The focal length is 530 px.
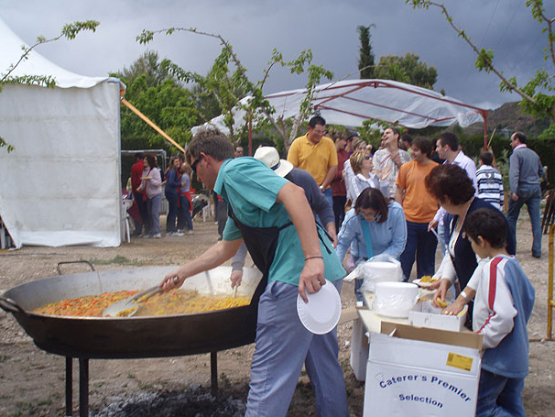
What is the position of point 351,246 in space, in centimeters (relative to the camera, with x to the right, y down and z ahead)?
(63, 33, 456)

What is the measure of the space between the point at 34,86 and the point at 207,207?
21.0 feet

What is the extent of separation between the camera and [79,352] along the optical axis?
2.61 m

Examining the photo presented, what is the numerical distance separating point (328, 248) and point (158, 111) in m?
27.3

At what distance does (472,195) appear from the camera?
317cm

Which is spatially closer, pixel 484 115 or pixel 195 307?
pixel 195 307

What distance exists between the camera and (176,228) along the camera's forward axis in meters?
12.3

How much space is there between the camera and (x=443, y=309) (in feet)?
9.63

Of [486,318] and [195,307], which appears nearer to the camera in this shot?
[486,318]

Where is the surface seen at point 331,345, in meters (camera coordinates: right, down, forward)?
(0.28, 0.71, 2.76)

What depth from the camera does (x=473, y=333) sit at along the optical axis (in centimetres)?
236

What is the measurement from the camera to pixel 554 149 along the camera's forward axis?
67.7 ft

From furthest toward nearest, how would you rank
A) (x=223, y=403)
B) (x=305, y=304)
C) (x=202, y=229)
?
1. (x=202, y=229)
2. (x=223, y=403)
3. (x=305, y=304)

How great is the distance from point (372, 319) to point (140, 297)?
1.37 meters

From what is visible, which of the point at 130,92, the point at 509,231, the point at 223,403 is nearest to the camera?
the point at 509,231

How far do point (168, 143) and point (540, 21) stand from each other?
52.4ft

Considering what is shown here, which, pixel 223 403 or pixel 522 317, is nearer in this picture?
pixel 522 317

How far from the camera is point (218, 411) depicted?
11.5 ft

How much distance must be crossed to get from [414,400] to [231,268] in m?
1.62

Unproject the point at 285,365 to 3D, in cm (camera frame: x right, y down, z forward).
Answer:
(4, 72, 244)

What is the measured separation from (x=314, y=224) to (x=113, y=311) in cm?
146

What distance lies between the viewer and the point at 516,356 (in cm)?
262

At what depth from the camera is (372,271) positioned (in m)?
3.46
